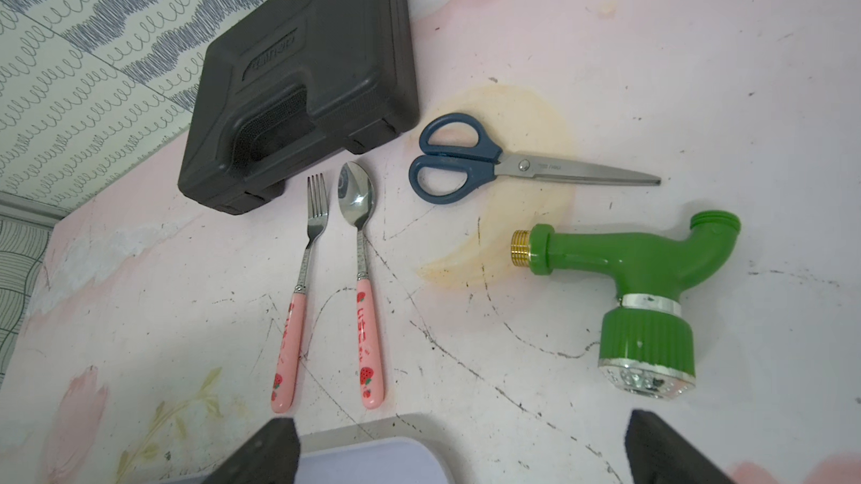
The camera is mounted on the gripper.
left or right of the gripper, the black case seen at <307, 87>? Answer: left
How far should the fingers shift up or down, in the wrist frame, to be in line with the black case seen at <307, 87>? Answer: 5.6 cm up
The spoon seen at <353, 180>, left of the hand or right of it? Answer: left
If I'm looking through this camera, how far away is the black case seen at <307, 87>? Answer: 28.1 cm
Would a move to the left bring the gripper in line with the green hose nozzle seen at <653, 265>? Answer: no
